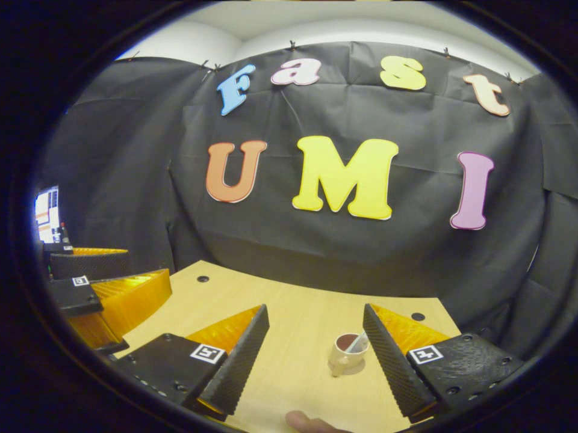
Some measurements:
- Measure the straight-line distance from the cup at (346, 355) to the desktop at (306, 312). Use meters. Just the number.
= 0.288
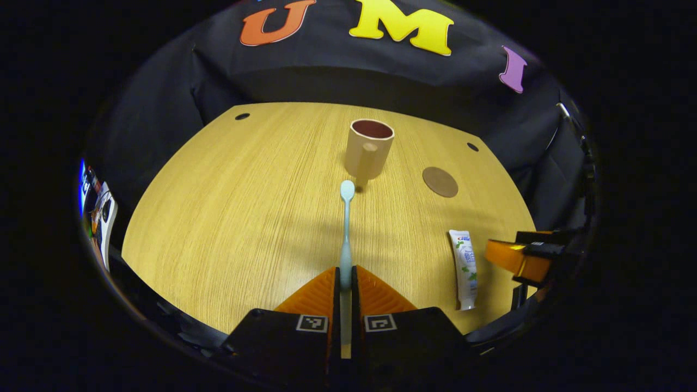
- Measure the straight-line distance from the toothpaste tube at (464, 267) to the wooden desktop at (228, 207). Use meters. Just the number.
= 0.385
